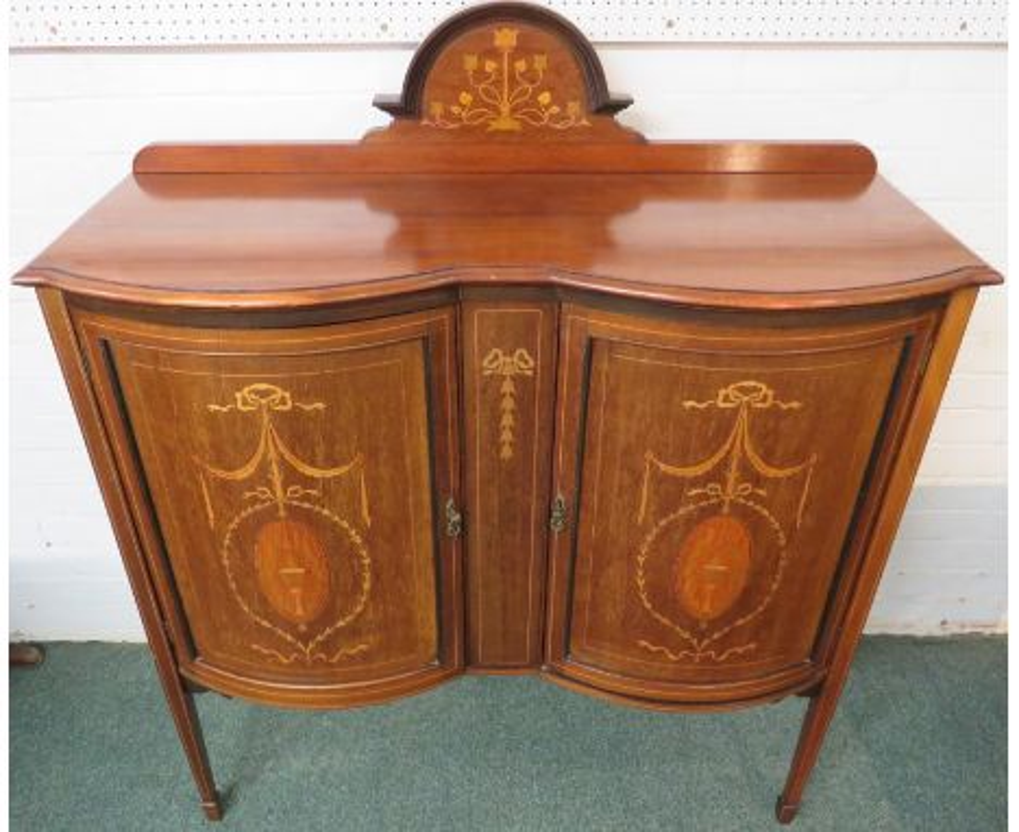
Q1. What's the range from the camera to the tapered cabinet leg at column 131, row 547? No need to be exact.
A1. 194cm

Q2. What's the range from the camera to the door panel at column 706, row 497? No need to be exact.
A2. 186cm

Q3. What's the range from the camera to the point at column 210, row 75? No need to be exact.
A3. 210cm

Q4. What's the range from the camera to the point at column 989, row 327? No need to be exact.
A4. 236cm

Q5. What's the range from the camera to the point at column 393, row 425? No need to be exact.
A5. 181cm

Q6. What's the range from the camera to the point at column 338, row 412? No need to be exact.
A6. 178cm

